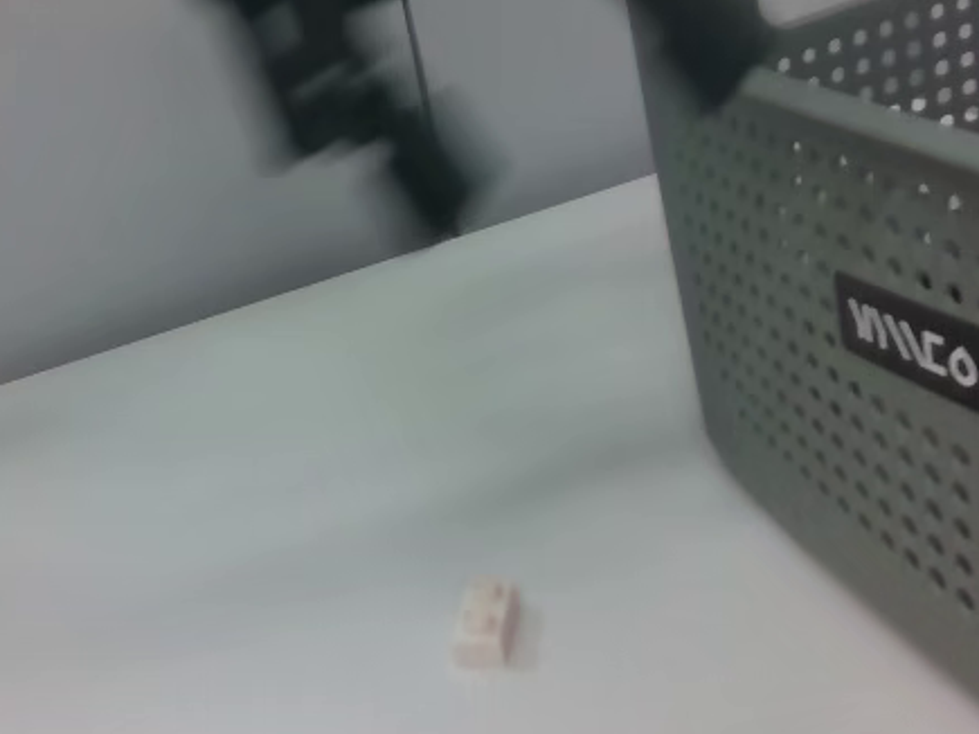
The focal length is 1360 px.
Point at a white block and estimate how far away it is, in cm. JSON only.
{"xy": [484, 624], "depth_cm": 43.0}
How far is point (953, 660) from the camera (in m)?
0.354
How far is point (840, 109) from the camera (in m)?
0.309
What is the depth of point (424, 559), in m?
0.476
